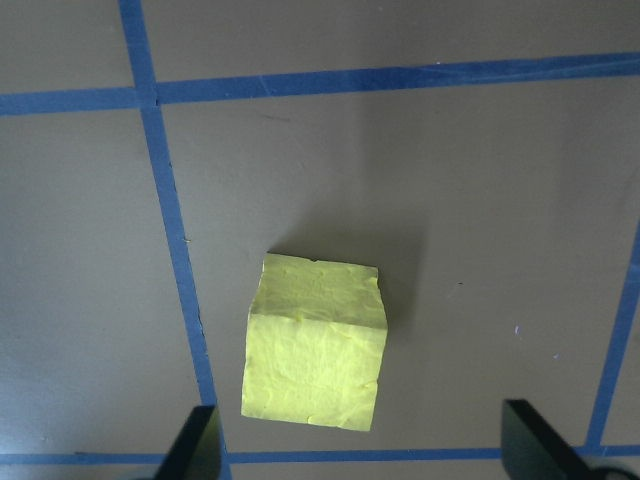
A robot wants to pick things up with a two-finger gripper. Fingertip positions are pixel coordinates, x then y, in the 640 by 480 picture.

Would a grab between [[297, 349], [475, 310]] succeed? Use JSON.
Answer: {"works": false, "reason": "finger_hits_object"}

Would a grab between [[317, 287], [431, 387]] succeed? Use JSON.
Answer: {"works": false, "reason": "finger_hits_object"}

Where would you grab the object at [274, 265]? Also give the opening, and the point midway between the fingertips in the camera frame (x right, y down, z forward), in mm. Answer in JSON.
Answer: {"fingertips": [[232, 325], [397, 344]], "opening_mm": 83, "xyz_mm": [-4, 48, 231]}

